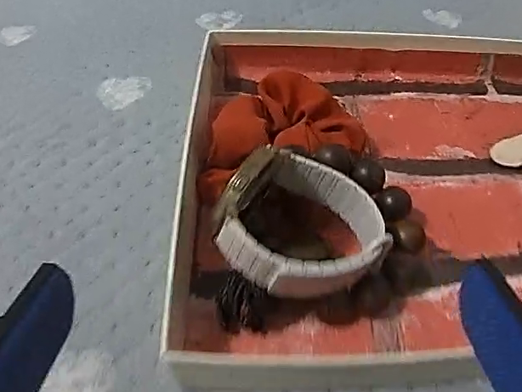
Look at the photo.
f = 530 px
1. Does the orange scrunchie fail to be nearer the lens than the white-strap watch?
yes
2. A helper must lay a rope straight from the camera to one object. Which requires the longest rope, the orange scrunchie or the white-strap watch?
the orange scrunchie
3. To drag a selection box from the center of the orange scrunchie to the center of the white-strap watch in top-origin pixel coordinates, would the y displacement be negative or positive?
positive
